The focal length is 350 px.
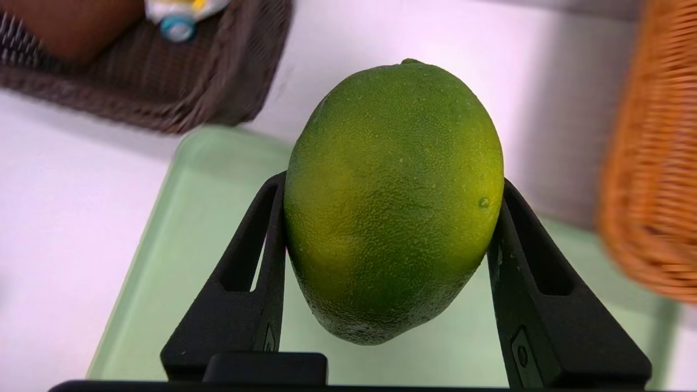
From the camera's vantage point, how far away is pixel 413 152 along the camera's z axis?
0.084 metres

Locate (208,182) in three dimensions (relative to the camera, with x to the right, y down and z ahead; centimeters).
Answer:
(-12.4, -1.4, 30.6)

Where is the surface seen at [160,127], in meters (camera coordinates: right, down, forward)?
(-0.113, -0.042, 0.209)

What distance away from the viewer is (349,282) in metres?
0.091

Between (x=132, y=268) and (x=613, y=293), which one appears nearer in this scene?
(x=613, y=293)

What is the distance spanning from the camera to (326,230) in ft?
0.297

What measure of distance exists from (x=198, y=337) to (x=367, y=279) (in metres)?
0.040

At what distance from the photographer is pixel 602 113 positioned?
25.5cm

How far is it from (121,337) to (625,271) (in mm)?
357

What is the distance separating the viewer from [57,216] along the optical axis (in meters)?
0.331

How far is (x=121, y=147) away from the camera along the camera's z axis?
0.332 metres

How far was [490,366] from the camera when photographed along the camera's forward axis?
0.237m

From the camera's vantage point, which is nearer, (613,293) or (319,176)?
(319,176)

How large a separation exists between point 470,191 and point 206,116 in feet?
0.562

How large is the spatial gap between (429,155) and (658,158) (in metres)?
0.211

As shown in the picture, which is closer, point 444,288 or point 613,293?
point 444,288

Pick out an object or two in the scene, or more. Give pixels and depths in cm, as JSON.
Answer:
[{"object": "green lime", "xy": [393, 199], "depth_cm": 8.3}]

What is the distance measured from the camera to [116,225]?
1.042 ft
